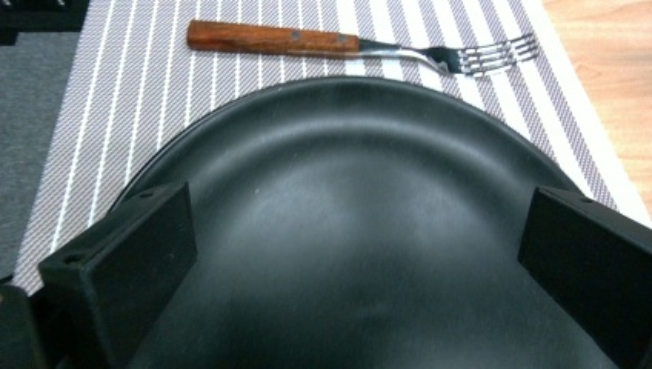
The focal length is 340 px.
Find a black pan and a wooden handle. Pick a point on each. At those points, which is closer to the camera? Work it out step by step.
Black pan: pixel (363, 182), depth ≈ 16.0 cm
Wooden handle: pixel (219, 36), depth ≈ 19.0 cm
Depths: 16.0 < 19.0
Closer to the camera: black pan
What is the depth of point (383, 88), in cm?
16.4
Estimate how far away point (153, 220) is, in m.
0.07
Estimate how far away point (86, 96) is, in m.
0.18
